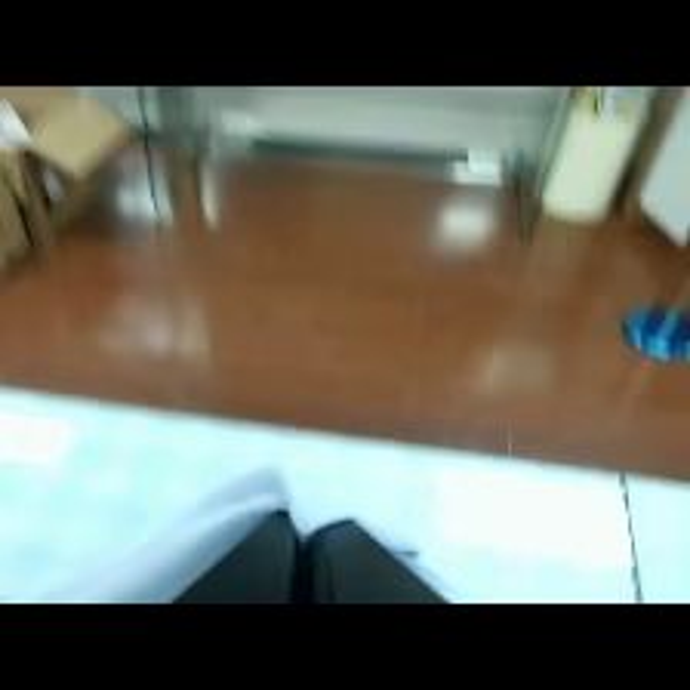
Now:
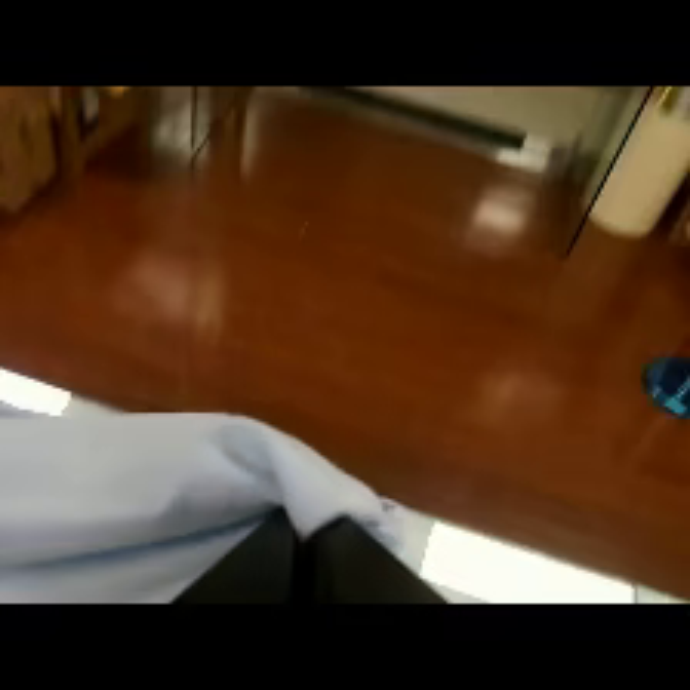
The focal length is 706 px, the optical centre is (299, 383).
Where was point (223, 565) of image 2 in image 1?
on the gripper
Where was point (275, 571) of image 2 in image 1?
on the gripper
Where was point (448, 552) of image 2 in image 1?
[443, 491]
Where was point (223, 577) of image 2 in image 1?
on the gripper
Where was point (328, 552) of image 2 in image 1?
on the gripper
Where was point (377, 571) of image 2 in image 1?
on the gripper
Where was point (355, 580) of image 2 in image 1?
on the gripper
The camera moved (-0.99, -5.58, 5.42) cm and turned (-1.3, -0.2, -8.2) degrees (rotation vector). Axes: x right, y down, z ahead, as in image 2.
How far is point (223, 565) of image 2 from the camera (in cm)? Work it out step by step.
Same point in image 1: it moves with the camera, so can't triangulate
Depth ≈ 14.8 cm
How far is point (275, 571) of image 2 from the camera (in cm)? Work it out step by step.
Same point in image 1: it moves with the camera, so can't triangulate
Depth ≈ 14.7 cm
